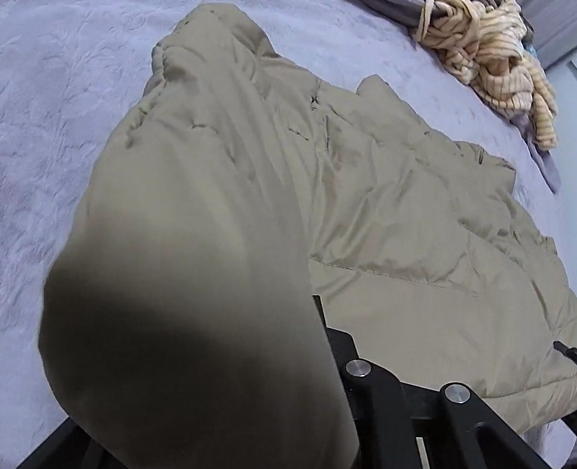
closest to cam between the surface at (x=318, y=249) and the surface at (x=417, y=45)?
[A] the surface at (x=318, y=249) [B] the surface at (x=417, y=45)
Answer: [A] the surface at (x=318, y=249)
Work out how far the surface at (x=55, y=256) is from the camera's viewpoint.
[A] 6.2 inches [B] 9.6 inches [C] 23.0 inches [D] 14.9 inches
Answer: [A] 6.2 inches
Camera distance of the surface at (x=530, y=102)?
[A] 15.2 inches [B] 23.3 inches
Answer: [B] 23.3 inches
